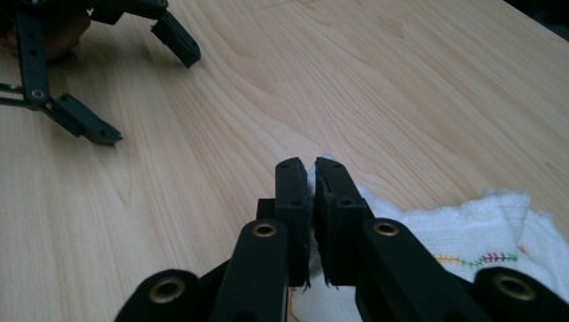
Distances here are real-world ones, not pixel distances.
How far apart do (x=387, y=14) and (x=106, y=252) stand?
1.135 ft

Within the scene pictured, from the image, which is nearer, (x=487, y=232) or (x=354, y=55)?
(x=487, y=232)

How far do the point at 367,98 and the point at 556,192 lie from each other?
0.510ft

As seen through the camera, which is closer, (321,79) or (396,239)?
(396,239)

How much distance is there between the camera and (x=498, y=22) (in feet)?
1.102

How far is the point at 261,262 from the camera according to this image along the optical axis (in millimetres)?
60

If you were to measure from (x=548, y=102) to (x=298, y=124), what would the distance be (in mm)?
239

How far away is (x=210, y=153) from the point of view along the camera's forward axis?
0.205m

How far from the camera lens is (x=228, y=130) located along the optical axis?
0.711 feet

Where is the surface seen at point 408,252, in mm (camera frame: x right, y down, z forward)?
(27, 19, 62)

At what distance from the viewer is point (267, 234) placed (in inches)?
2.73

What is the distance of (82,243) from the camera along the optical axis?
16.5 centimetres

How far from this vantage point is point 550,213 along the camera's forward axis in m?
0.202

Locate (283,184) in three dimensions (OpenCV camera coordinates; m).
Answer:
(0.000, 0.007, 0.086)

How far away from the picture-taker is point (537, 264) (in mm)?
174

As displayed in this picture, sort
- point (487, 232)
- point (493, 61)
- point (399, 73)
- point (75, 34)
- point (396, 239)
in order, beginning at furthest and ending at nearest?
point (493, 61) > point (399, 73) > point (75, 34) > point (487, 232) > point (396, 239)

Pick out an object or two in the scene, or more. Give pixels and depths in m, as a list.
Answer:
- cloth (483,232): 0.181 m

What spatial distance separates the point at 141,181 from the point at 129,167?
15 mm
